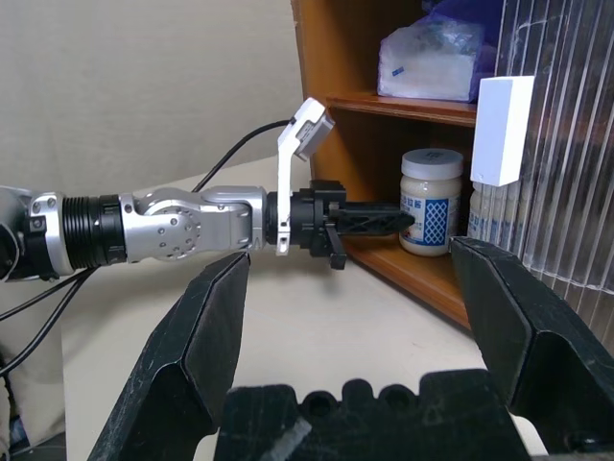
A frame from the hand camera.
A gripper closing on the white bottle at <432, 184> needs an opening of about 0.050 m.
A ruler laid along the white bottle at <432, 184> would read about 0.096 m.
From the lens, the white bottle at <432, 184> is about 0.311 m away.
